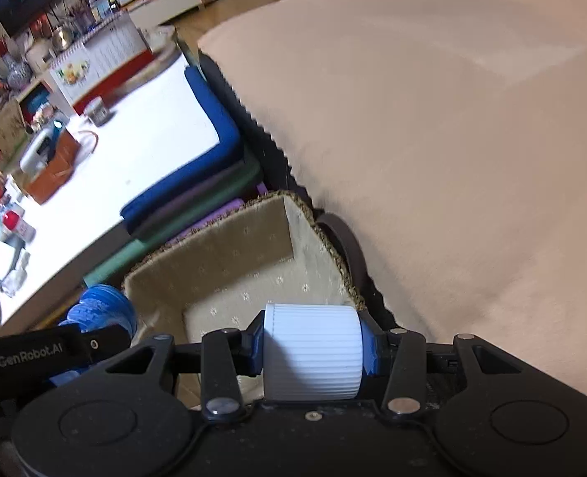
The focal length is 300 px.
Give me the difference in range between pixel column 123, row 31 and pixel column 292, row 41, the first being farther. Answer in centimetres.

16.2

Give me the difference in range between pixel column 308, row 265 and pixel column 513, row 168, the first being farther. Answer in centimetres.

13.7

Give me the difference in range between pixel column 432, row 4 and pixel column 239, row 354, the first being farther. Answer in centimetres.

29.4

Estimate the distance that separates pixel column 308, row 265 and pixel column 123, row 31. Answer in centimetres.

74.2

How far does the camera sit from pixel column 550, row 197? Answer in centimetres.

17.6

